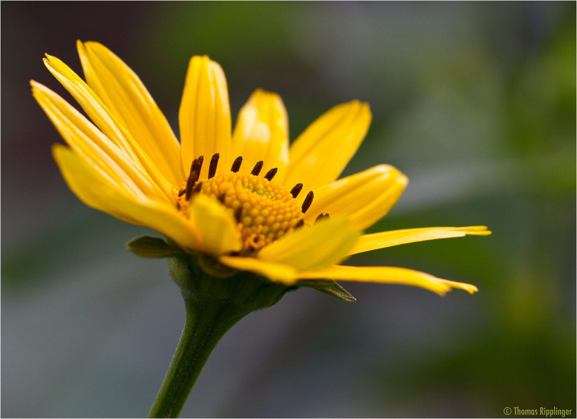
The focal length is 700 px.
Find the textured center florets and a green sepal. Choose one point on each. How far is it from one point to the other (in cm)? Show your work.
Textured center florets: at (255, 206), depth ≈ 9.7 cm
Green sepal: at (328, 289), depth ≈ 8.9 cm
Gap in the image plane ≈ 1.4 cm
Depth gap = 9.7 - 8.9 = 0.8 cm
Distance = √(gap in the image plane² + depth gap²) = √(1.4² + 0.8²) = 1.6 cm
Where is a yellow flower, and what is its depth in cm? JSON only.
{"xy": [231, 172], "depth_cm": 10.5}
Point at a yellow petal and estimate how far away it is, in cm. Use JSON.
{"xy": [388, 277], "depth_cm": 7.7}
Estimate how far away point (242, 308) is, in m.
0.09
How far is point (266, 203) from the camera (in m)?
0.10
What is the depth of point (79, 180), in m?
0.08
